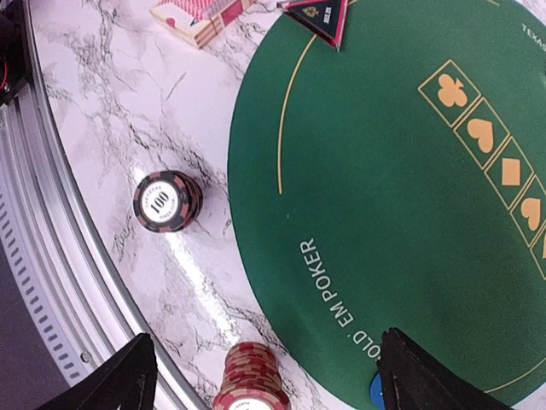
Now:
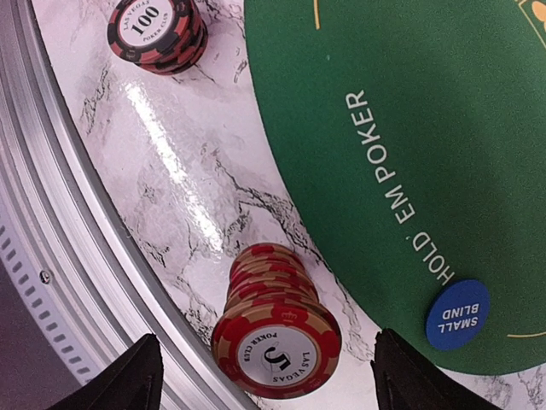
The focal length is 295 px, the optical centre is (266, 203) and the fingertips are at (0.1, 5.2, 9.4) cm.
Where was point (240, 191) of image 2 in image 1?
[230, 309]
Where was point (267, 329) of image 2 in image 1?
[244, 400]
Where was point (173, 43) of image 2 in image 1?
[180, 222]
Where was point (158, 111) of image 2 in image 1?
[171, 253]
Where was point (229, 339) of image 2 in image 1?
[223, 405]
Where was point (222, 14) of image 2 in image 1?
[212, 180]
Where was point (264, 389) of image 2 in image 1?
out of view
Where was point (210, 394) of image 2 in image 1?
out of view
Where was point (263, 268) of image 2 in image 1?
[244, 362]
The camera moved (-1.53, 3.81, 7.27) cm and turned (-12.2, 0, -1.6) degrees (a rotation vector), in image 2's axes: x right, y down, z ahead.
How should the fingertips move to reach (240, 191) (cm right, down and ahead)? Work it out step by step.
Match in image 1: (230, 309)
Lens distortion: too large to triangulate
Estimated depth ~ 14.8 cm
Right of the camera = (x - centre x) * depth / focal length = (240 - 266) * 14.8 / 295 = -1.3 cm
Down from the camera = (y - centre y) * depth / focal length = (191 - 203) * 14.8 / 295 = -0.6 cm
From the fingertips = (right, down, depth) - fingertips = (-1.3, -0.6, 14.8) - (0.1, 5.2, 9.4) = (-1.4, -5.8, 5.4) cm
If I closed now, would that point be between the fingertips? no
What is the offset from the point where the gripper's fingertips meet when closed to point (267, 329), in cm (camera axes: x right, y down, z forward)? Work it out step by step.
Match in image 1: (244, 400)
Lens distortion: too large to triangulate
Estimated depth ~ 8.4 cm
Right of the camera ~ 0.1 cm
Down from the camera ~ 3.9 cm
From the fingertips = (right, down, depth) - fingertips = (0.1, 3.9, 8.4) - (0.1, 5.2, 9.4) = (0.0, -1.3, -1.0) cm
If I closed now, would that point be between the fingertips? maybe
